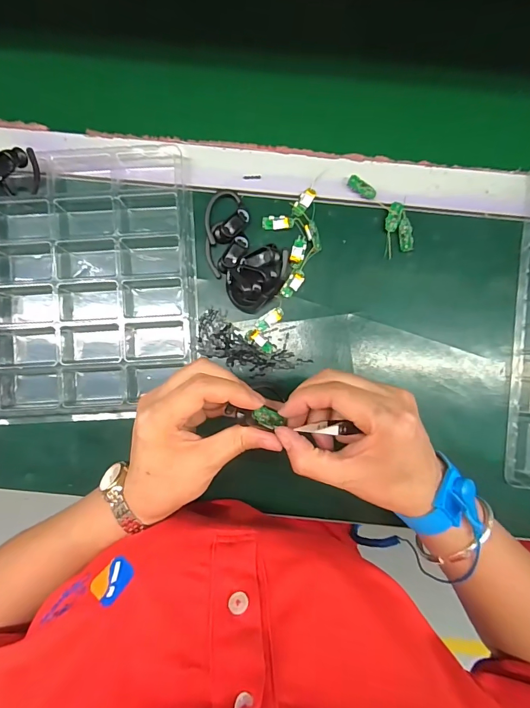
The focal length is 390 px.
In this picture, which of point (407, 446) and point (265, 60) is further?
point (265, 60)

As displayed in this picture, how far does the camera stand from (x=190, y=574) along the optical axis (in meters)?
0.23

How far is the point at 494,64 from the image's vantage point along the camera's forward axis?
667 millimetres

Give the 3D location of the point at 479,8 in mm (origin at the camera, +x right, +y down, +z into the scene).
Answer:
(340, -550, 651)

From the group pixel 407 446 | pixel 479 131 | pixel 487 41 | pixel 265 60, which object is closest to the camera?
pixel 407 446

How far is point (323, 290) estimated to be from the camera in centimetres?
36.6

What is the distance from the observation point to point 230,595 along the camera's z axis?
8.73 inches

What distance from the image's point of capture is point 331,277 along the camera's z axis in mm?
367

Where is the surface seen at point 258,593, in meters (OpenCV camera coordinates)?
(-0.004, 0.141, 0.225)

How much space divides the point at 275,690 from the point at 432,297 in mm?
324

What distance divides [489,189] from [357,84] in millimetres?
568

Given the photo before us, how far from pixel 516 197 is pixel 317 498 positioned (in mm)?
383

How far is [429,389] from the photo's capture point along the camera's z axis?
0.37 meters

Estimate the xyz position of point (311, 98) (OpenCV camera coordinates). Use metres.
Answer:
(0.095, -0.537, 0.832)

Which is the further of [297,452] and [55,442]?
[55,442]

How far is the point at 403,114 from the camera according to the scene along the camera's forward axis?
0.79m

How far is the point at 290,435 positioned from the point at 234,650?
11.9 cm

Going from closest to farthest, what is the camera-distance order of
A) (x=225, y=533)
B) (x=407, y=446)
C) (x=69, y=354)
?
(x=407, y=446)
(x=225, y=533)
(x=69, y=354)

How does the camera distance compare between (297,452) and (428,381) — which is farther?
(428,381)

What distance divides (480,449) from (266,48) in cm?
83.5

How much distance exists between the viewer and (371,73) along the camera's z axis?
0.78 m

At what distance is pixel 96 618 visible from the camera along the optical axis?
0.673 feet

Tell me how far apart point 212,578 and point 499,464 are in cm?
29.5
